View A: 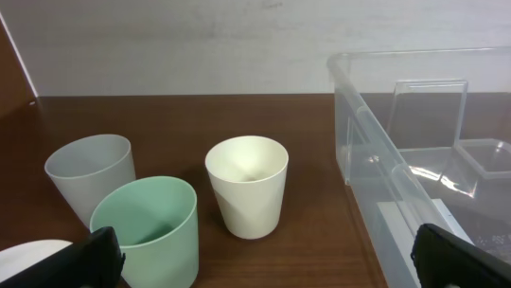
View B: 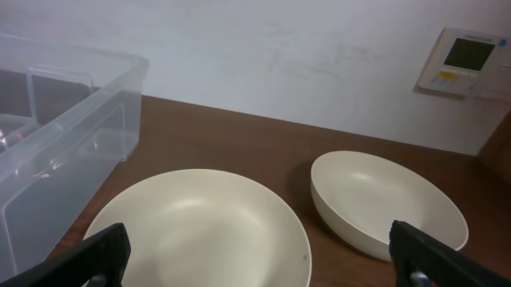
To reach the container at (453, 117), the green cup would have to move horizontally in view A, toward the right.
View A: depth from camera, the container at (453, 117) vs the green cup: farther
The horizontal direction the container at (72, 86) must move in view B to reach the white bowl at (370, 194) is right.
